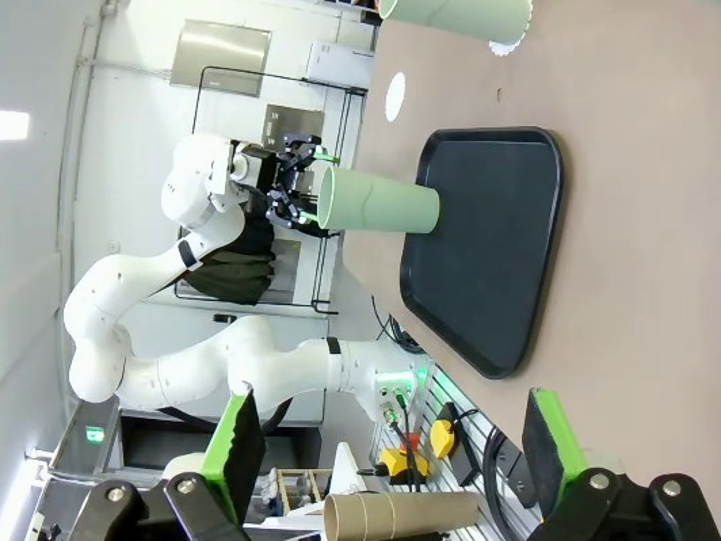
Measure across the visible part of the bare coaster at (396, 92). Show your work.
Real span ~ 9.9 cm
Opposite edges: (388, 121), (401, 72)
Apparent span = sqrt((401 - 388)**2 + (121 - 72)**2) = 51 px
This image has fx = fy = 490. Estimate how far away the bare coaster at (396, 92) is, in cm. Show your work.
Depth = focal length * real span / apparent span = 490 * 9.9 / 51 = 95.1 cm
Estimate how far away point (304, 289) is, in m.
4.519
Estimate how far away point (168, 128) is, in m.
3.906
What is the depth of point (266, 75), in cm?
400.5
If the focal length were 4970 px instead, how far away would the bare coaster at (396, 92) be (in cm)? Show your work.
Depth = focal length * real span / apparent span = 4970 * 9.9 / 51 = 964.8 cm
